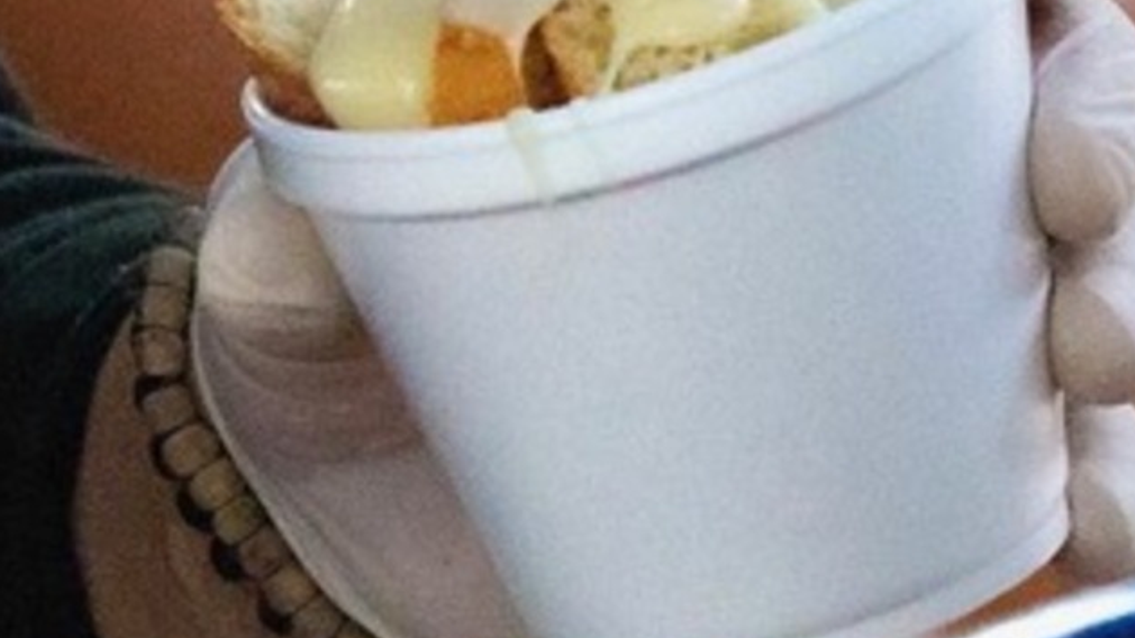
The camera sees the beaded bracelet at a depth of 96.2cm.
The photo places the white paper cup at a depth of 86.9cm.
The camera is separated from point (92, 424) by 97.9cm.
